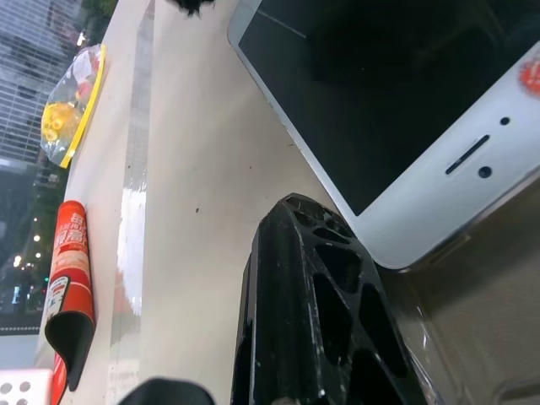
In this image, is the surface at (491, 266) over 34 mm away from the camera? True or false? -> true
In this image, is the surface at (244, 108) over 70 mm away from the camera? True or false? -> true
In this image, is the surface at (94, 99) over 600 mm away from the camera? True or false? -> false
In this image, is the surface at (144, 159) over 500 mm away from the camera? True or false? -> false
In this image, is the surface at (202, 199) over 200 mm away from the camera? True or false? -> false
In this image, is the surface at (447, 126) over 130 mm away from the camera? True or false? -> false
